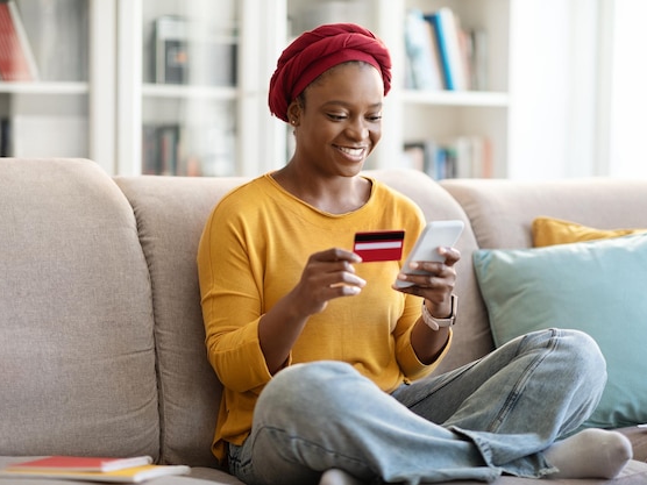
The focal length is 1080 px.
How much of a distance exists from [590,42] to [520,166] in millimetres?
525

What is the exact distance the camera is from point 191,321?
204 centimetres

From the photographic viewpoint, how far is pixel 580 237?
2.39 meters

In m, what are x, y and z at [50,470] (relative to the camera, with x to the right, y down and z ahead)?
(-0.41, 0.34, 1.61)

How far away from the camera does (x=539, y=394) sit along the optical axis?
5.77ft

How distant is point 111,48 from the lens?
3275 mm

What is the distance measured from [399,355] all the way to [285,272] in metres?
0.28

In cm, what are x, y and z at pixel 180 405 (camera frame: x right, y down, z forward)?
(-26, 30, 199)

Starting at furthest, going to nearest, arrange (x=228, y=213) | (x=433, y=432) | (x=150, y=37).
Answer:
(x=150, y=37) → (x=228, y=213) → (x=433, y=432)

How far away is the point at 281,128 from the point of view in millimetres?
3497

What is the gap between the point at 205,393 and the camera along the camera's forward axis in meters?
2.01

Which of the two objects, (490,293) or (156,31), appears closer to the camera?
(490,293)

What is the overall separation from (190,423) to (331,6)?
6.52ft

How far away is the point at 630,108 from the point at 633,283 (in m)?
1.75

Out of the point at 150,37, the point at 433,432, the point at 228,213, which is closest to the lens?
the point at 433,432

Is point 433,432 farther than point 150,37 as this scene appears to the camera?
No

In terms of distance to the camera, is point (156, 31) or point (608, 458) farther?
point (156, 31)

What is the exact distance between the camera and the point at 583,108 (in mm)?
3992

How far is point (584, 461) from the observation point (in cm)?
170

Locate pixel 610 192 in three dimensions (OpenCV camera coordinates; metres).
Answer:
(0.68, -0.12, 2.57)

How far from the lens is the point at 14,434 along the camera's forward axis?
73.2 inches

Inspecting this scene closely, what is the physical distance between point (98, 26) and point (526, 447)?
207 centimetres

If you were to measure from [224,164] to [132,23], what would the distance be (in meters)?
0.54
